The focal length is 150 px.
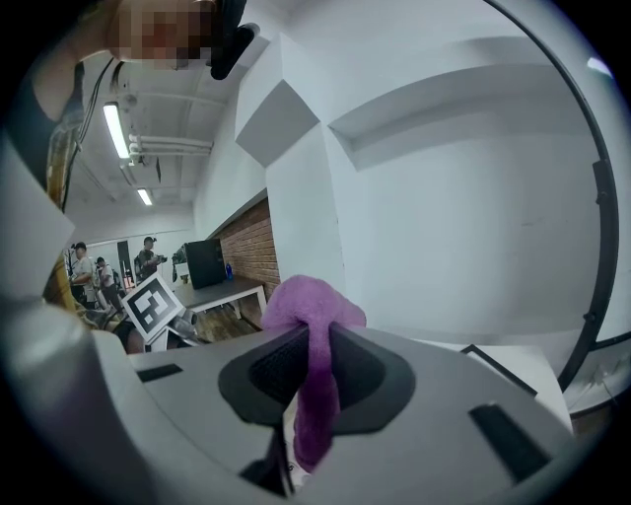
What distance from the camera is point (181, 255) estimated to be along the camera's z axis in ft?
10.50

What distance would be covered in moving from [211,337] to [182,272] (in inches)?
74.53

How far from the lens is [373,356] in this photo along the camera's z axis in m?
0.06

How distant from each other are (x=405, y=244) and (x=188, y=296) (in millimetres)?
1640

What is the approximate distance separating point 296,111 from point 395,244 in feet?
1.99

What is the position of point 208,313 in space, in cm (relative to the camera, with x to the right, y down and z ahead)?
(-214.2, 122.7, 238.9)

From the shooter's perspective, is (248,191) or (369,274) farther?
(248,191)

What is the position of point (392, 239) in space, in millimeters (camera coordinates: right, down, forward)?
(276, -41, 523)

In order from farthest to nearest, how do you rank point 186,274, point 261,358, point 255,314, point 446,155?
point 186,274
point 255,314
point 446,155
point 261,358

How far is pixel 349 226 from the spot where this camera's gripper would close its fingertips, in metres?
0.43

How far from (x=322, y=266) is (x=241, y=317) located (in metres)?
2.30

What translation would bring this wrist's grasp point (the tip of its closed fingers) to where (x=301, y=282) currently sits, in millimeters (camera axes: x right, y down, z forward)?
(-7, -28, 6)

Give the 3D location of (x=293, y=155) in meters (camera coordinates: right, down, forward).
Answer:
(-0.104, -0.387, 0.546)

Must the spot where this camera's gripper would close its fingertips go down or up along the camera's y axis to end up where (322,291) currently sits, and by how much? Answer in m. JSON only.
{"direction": "up", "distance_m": 0.021}

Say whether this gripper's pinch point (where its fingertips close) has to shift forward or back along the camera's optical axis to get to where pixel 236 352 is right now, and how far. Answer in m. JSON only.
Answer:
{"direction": "back", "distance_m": 0.049}

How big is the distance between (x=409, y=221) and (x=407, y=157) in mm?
230

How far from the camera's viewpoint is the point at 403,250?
50.2cm

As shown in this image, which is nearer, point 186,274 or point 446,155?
point 446,155

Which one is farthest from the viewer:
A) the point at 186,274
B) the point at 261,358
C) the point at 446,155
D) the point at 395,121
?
the point at 186,274

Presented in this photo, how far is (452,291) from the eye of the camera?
0.40 meters

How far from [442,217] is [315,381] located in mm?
545

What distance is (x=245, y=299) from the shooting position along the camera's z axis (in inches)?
71.72

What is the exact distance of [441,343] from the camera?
0.29m

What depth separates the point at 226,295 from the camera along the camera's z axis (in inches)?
43.22

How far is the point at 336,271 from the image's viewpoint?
48.9 centimetres

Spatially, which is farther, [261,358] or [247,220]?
[247,220]

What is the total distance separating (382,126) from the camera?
0.46 metres
